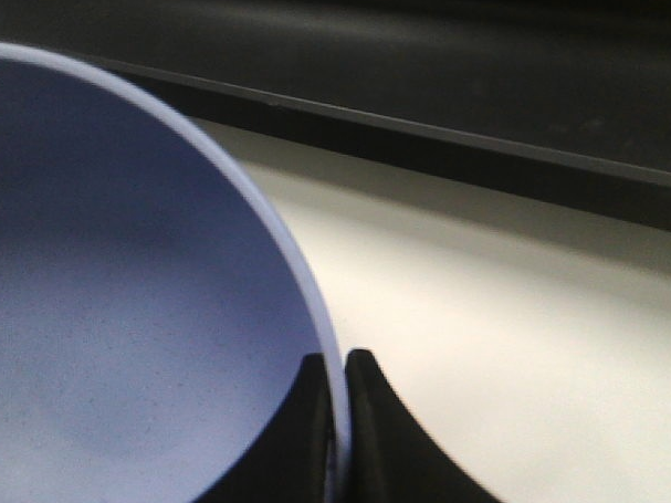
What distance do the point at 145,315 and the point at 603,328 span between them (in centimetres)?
28.3

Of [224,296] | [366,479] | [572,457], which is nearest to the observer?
[366,479]

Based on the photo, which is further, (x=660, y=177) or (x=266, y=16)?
(x=266, y=16)

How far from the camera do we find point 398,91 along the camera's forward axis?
31.7 centimetres

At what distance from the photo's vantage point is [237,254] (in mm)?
143

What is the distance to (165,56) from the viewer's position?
14.61 inches

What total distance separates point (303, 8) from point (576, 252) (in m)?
0.230

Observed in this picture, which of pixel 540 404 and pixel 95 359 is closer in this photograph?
pixel 95 359

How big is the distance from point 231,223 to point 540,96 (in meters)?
0.219

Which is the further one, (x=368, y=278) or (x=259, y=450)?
(x=368, y=278)

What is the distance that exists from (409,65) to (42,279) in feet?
0.778

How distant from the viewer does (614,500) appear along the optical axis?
1.112 feet

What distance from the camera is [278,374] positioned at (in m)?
0.144

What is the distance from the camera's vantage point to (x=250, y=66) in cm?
35.0

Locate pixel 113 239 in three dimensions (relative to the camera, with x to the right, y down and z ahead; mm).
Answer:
(-62, -3, 153)

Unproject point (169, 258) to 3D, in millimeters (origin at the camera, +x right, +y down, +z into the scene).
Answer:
(-46, 2, 152)

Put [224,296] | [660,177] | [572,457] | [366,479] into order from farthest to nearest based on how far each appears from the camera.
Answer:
[572,457] > [660,177] > [224,296] > [366,479]

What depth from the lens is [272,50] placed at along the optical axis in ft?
1.137

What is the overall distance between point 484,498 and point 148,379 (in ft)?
0.381

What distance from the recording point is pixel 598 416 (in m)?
0.339

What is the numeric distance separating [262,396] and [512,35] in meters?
0.252

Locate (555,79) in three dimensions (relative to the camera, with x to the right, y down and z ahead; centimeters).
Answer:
(11.9, -9.3, 29.2)

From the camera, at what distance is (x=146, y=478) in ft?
0.504
